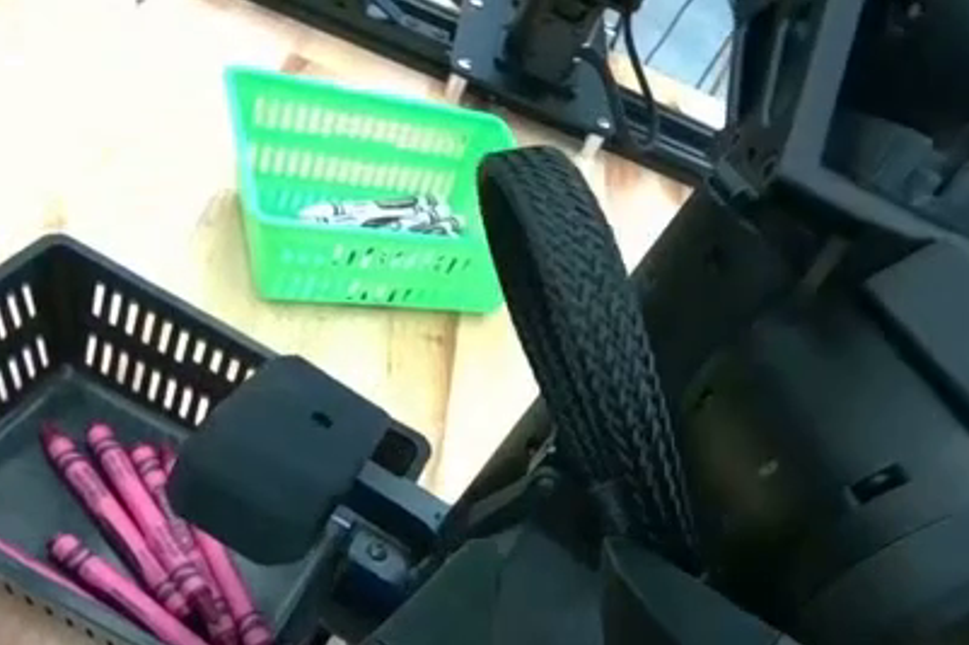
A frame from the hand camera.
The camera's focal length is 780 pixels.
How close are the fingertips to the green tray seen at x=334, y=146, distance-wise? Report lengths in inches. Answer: 14.5in.
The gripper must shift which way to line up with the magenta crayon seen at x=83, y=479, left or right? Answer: Left.
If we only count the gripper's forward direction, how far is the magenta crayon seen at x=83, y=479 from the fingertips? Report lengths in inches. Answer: 6.0in.
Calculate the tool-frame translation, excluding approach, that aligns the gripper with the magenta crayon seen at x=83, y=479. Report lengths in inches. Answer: Left by 6.0in; down by 2.2in.
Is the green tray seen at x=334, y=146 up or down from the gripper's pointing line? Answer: Up.
